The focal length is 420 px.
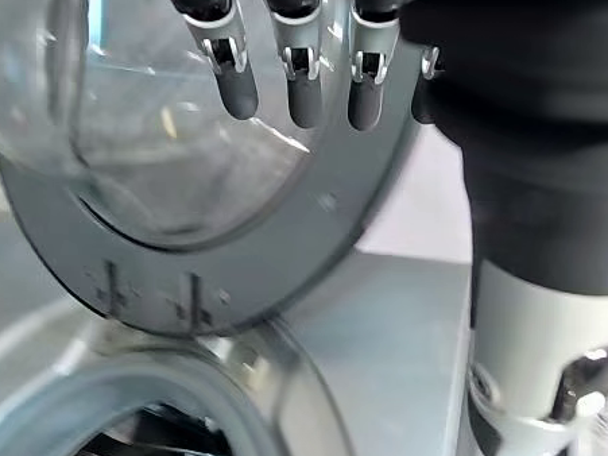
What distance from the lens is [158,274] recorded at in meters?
0.341

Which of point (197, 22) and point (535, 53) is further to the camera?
point (197, 22)

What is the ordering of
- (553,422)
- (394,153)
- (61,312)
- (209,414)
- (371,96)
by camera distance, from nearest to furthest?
1. (553,422)
2. (371,96)
3. (394,153)
4. (209,414)
5. (61,312)

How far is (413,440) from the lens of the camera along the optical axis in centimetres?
24.3

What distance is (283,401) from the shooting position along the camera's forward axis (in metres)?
0.294

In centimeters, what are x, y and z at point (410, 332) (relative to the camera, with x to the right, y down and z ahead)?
(7.2, 7.1, 27.9)

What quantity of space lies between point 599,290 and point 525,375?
2.4 centimetres

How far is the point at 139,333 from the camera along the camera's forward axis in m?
0.385

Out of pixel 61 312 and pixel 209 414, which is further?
pixel 61 312

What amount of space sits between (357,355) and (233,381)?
0.099 m

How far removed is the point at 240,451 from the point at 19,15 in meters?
0.358

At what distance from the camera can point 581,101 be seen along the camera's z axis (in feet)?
0.155

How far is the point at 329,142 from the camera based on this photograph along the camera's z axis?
0.266 metres

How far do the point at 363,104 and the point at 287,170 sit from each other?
0.117m

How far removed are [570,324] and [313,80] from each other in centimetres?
14.1

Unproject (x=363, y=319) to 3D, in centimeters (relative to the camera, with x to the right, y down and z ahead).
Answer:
(4.3, 6.5, 29.9)

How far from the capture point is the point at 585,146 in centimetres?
4.9

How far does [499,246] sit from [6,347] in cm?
48.0

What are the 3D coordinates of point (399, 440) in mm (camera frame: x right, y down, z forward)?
(57, 125, 247)

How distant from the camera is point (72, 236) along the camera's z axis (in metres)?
0.377

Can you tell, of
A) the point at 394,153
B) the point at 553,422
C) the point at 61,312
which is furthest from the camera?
the point at 61,312

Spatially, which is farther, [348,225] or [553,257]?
[348,225]

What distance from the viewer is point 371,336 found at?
0.289 m
